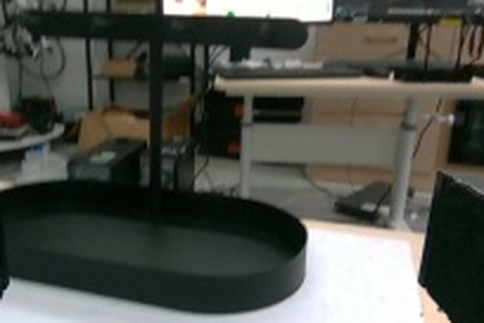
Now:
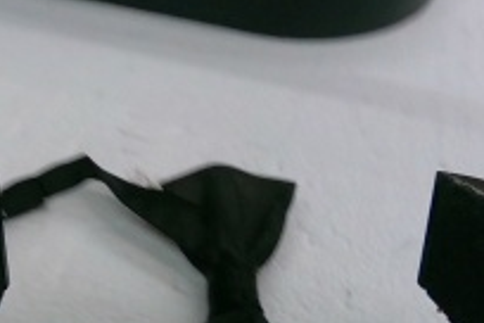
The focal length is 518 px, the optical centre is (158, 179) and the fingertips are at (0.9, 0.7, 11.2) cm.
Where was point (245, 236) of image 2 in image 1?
out of view
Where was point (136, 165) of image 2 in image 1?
out of view
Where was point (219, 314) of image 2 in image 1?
out of view
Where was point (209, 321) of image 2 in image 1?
out of view
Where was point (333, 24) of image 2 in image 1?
[232, 303]
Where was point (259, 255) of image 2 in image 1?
out of view
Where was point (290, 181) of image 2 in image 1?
out of view
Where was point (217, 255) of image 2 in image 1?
out of view
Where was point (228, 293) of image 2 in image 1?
out of view
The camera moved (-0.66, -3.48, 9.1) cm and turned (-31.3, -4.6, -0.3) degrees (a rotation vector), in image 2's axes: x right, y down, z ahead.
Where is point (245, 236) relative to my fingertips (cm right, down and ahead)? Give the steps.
Same point in image 1: out of view, so can't triangulate
Estimated depth ≈ 16.5 cm
Right of the camera = (x - centre x) * depth / focal length = (245 - 158) * 16.5 / 518 = 2.8 cm
Down from the camera = (y - centre y) * depth / focal length = (236 - 179) * 16.5 / 518 = 1.8 cm
Offset = (right, down, depth) - fingertips = (2.8, 1.8, 16.5) - (0.9, 0.7, 11.2) = (1.9, 1.1, 5.3) cm
Between the fingers? no
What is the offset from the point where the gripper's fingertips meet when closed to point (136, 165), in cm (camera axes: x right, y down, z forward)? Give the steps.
Same point in image 1: out of view, so can't triangulate
Estimated depth ≈ 20.3 cm
Right of the camera = (x - centre x) * depth / focal length = (136 - 158) * 20.3 / 518 = -0.9 cm
Down from the camera = (y - centre y) * depth / focal length = (165 - 179) * 20.3 / 518 = -0.5 cm
Offset = (right, down, depth) - fingertips = (-0.9, -0.5, 20.3) - (0.9, 0.7, 11.2) = (-1.8, -1.2, 9.1) cm
Between the fingers? no
